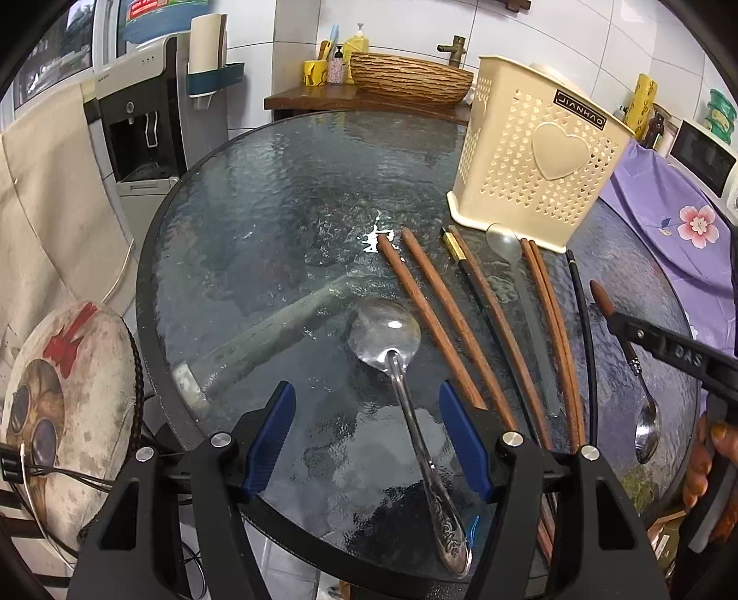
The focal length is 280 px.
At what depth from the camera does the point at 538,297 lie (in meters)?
0.20

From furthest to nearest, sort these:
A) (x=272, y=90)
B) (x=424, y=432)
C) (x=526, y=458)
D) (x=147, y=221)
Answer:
(x=147, y=221)
(x=272, y=90)
(x=424, y=432)
(x=526, y=458)

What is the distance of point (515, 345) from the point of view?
15.7cm

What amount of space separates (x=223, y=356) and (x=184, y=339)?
3.1 cm

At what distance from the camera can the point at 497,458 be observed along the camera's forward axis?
0.06 metres

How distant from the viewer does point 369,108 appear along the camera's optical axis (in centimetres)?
61.0

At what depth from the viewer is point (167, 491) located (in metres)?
0.05

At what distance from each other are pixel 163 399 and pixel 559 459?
0.17 metres

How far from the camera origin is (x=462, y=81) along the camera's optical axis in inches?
22.71

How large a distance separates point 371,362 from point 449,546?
0.327 feet

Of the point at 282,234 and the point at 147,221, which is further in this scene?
the point at 147,221

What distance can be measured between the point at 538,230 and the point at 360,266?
0.18 meters

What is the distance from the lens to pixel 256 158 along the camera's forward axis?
0.30 meters

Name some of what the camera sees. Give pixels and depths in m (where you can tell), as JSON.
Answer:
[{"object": "woven basin", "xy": [410, 76], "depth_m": 0.550}, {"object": "clear plastic spoon", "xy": [505, 245]}, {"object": "large steel spoon", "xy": [384, 332]}, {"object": "cream perforated utensil holder", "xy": [538, 157], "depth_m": 0.172}, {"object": "water dispenser", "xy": [143, 116]}, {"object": "cushioned stool", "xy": [65, 402]}]

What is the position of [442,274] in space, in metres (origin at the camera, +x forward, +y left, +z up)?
(0.198, -0.053, 0.026)

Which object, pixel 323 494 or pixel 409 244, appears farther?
pixel 409 244

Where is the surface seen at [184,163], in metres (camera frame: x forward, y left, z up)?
(0.577, 0.504, 0.404)

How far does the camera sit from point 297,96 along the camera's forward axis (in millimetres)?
613
